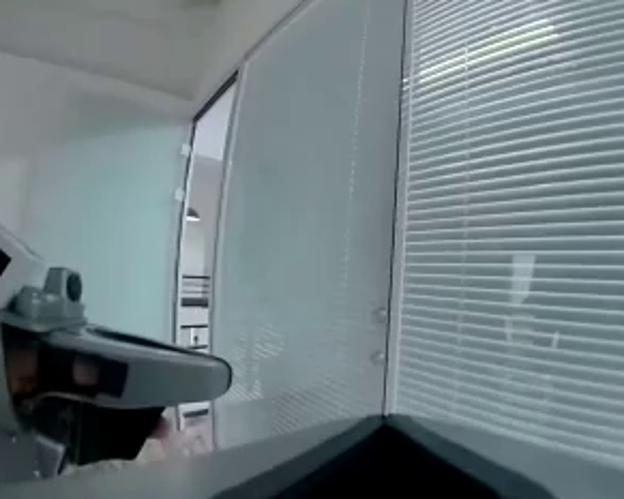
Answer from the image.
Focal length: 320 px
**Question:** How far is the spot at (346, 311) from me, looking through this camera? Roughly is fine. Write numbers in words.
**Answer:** eighty-two centimetres

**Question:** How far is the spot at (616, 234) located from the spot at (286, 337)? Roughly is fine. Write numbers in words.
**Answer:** ninety-three centimetres

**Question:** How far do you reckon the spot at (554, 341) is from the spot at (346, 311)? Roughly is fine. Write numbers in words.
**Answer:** fifty-one centimetres

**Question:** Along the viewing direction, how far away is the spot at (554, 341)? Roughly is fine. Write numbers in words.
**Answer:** forty-one centimetres

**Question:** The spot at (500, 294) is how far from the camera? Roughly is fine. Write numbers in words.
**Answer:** forty-nine centimetres

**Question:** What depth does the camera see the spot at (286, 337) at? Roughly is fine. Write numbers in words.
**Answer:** one hundred five centimetres

